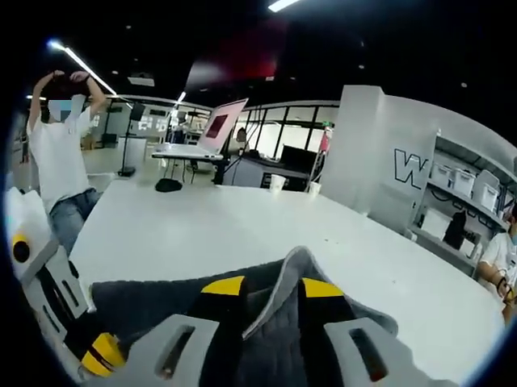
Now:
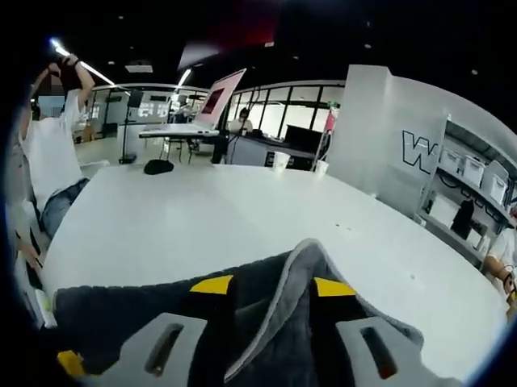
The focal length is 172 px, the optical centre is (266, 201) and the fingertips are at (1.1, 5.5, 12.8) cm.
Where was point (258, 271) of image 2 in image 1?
[262, 273]
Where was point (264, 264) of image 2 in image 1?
[267, 268]
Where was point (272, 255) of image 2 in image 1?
[273, 260]
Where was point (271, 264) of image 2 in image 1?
[272, 268]
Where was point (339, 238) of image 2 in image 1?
[329, 250]
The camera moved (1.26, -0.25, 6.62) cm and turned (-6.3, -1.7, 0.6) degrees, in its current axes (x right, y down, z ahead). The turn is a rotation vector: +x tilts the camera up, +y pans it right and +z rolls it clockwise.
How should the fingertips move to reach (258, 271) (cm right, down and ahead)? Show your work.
Match in image 1: (262, 273)
Lens distortion: small
Without the rotation = (262, 273) rotated by (6.3, 1.7, -0.6) degrees = (268, 252)
Shift in y = 252 − 271 = -19 px
Pixels from centre = 252 − 201 = 51 px
Depth = (focal length × move down − pixels from centre × move ahead) ÷ shift = (172 × (-0.25) − 51 × 6.62) ÷ (-19) = (-43 − 337.62) ÷ (-19) = -380.62 ÷ (-19) = 20.0 cm
Right of the camera ≈ -1.1 cm
Down from the camera ≈ 8.6 cm
From the fingertips = (right, down, depth) − fingertips = (-1.1, 8.6, 20.0) − (1.1, 5.5, 12.8) = (-2.2, 3.1, 7.2) cm
If I closed now, would that point be between the fingertips? no
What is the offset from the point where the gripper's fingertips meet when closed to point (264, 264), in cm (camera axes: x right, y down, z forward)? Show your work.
Match in image 1: (267, 268)
Lens distortion: small
Without the rotation = (267, 268) rotated by (6.3, 1.7, -0.6) degrees = (273, 247)
Shift in y = 247 − 264 = -17 px
Pixels from centre = 247 − 201 = 46 px
Depth = (focal length × move down − pixels from centre × move ahead) ÷ shift = (172 × (-0.25) − 46 × 6.62) ÷ (-17) = (-43 − 304.52) ÷ (-17) = -347.52 ÷ (-17) = 20.4 cm
Right of the camera ≈ -0.3 cm
Down from the camera ≈ 7.9 cm
From the fingertips = (right, down, depth) − fingertips = (-0.3, 7.9, 20.4) − (1.1, 5.5, 12.8) = (-1.4, 2.4, 7.6) cm
If I closed now, would that point be between the fingertips? no
